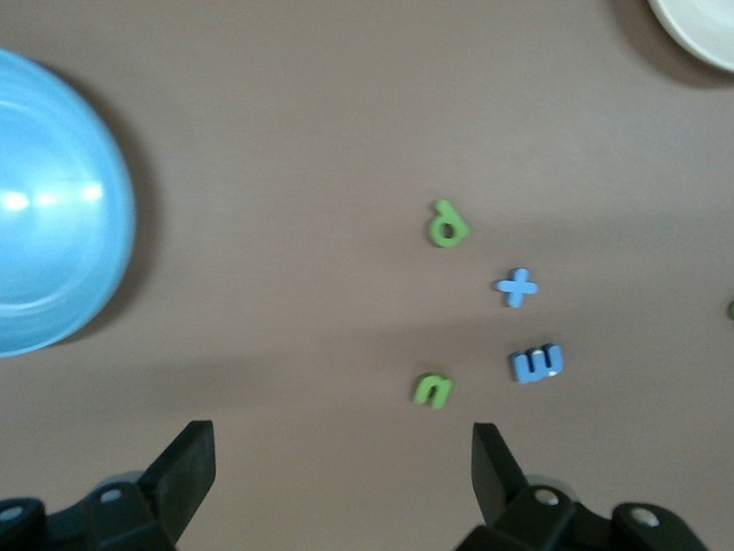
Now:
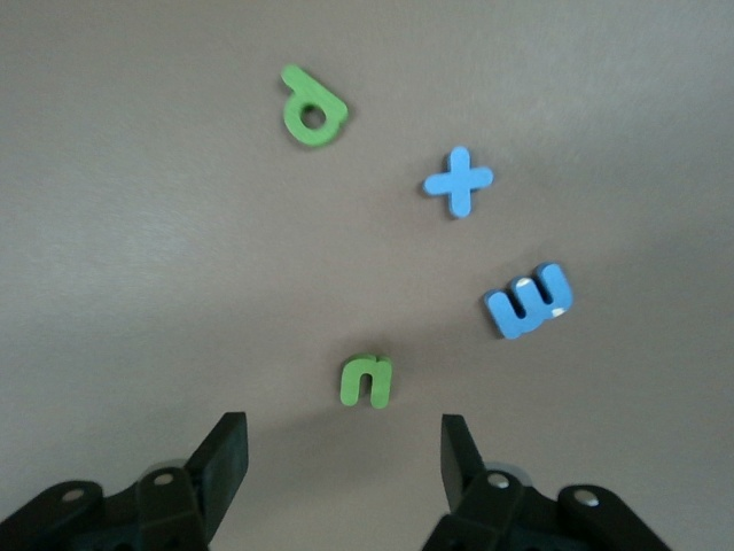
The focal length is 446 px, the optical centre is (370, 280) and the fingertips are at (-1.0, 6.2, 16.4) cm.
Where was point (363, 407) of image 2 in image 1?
[426, 405]
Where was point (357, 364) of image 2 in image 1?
[431, 379]
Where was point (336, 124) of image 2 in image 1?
[460, 238]
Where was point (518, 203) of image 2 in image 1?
[546, 306]
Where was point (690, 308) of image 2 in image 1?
[624, 387]
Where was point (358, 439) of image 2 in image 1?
[417, 425]
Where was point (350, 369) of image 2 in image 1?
[426, 380]
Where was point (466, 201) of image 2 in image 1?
[518, 299]
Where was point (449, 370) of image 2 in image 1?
[482, 394]
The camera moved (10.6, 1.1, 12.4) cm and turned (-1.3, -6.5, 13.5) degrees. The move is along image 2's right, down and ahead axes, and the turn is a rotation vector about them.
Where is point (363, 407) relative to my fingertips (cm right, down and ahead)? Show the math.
Match in image 1: (426, 405)
Lens distortion: small
With the camera's turn undone = (426, 405) rotated by (1.3, 6.5, -13.5) degrees = (505, 374)
Parallax in x = 505 - 363 = 142 px
Pixels from centre = 505 - 370 = 135 px
Depth = (focal length * move right - pixels from centre * move ahead) / parallax = (446 * 10.6 - 135 * 12.4) / 142 = (4727.6 - 1674) / 142 = 3053.6 / 142 = 21.5 cm
Right of the camera = (x - centre x) * depth / focal length = (363 - 370) * 21.5 / 446 = -0.3 cm
Down from the camera = (y - centre y) * depth / focal length = (407 - 280) * 21.5 / 446 = 6.1 cm
From the fingertips = (right, down, depth) - fingertips = (-0.3, 6.1, 21.5) - (-1.0, 6.2, 16.4) = (0.7, -0.1, 5.1) cm
Between the fingers? no
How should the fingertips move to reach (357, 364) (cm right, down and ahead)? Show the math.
Match in image 1: (431, 379)
Lens distortion: small
With the camera's turn undone = (431, 379) rotated by (1.3, 6.5, -13.5) degrees = (504, 348)
Parallax in x = 504 - 357 = 147 px
Pixels from centre = 504 - 370 = 134 px
Depth = (focal length * move right - pixels from centre * move ahead) / parallax = (446 * 10.6 - 134 * 12.4) / 147 = (4727.6 - 1661.6) / 147 = 3066 / 147 = 20.9 cm
Right of the camera = (x - centre x) * depth / focal length = (357 - 370) * 20.9 / 446 = -0.6 cm
Down from the camera = (y - centre y) * depth / focal length = (364 - 280) * 20.9 / 446 = 3.9 cm
From the fingertips = (right, down, depth) - fingertips = (-0.6, 3.9, 20.9) - (-1.0, 6.2, 16.4) = (0.4, -2.3, 4.5) cm
Between the fingers? no
